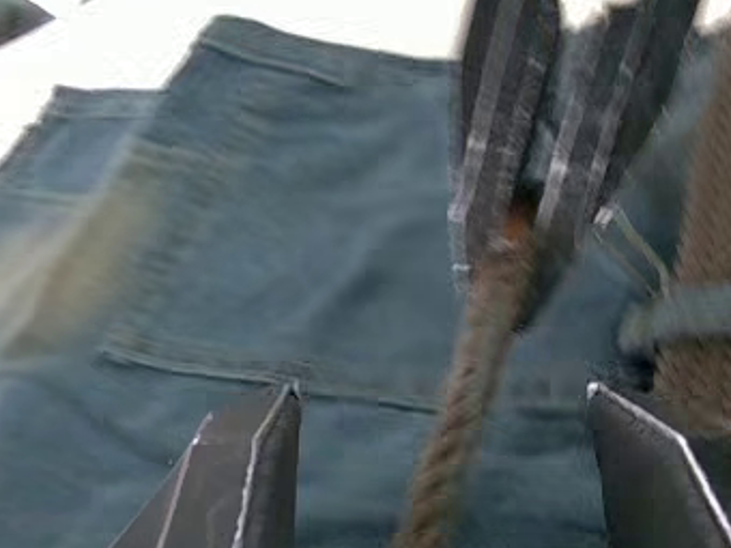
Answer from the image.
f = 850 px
Taking point (603, 286) as the closer one, how much farther is point (61, 284)? Measure in centimetres.
approximately 11.2 centimeters

Is the separation between point (147, 177) and the camera under 20 centimeters? True or false?
false

Give the depth of point (291, 269) relative to the camera. Measure in centimetres.
approximately 29.8 centimeters

Please tell me the depth of point (239, 125) as seen from the camera. Measure in centimetres.
approximately 36.5 centimeters

Does point (334, 398) fall at a range of less than 37 centimeters from the camera? True or false?
true

Determine whether point (723, 200) is located at a distance greater than 12 centimeters from the camera. True or false?
true

